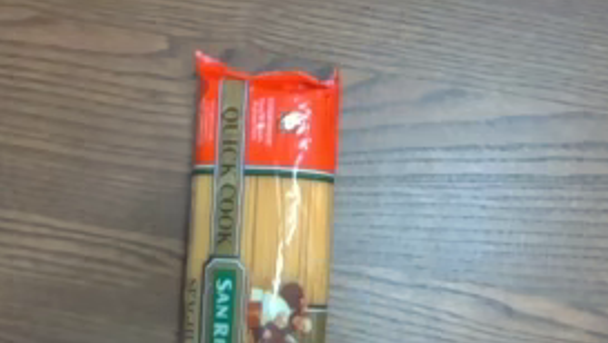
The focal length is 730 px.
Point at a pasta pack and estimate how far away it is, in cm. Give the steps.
Position in the image: (266, 141)
Edges: (183, 327), (323, 335)
Span in the image = √((323 - 183)² + (335 - 327)²) = 140 px
True span ≈ 8.1 cm
Depth = focal length × true span / span in the image = 730 × 8.1 / 140 = 42.2 cm
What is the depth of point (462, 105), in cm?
44.9
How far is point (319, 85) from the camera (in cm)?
42.3
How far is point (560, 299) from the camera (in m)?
0.45
